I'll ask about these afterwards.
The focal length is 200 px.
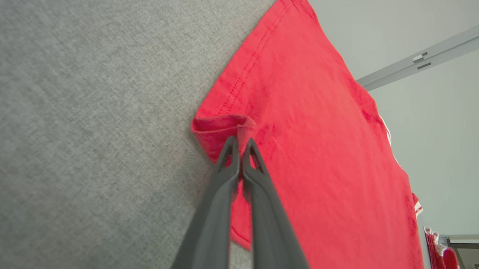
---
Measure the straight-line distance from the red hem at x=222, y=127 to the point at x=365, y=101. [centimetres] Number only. 28.9
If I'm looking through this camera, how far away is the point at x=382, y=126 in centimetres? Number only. 33.4
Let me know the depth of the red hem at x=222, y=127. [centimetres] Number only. 11.3
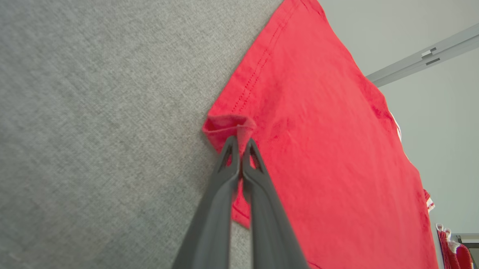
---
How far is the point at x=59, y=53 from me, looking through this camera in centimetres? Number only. 8.1
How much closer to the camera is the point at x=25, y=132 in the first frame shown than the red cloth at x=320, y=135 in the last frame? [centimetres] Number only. 10.5
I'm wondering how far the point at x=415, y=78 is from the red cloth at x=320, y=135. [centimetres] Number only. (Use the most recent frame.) 67.1
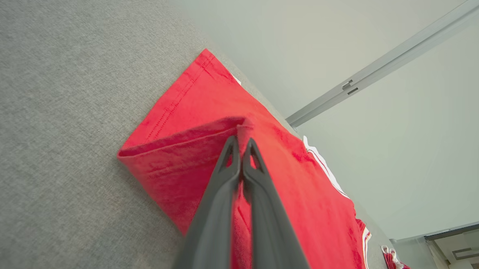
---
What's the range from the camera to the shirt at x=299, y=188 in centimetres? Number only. 28.9
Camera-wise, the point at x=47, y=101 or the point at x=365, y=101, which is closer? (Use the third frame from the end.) point at x=47, y=101
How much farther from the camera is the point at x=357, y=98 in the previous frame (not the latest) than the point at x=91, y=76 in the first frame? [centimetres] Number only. 18.2
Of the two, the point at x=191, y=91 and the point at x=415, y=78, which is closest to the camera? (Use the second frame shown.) point at x=191, y=91
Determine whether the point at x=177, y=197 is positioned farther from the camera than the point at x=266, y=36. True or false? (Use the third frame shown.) False.
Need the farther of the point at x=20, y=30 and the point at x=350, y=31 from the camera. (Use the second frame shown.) point at x=350, y=31
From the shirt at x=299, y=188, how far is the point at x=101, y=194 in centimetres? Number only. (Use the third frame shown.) 24.3
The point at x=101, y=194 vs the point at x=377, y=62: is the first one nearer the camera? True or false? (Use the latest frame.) True.
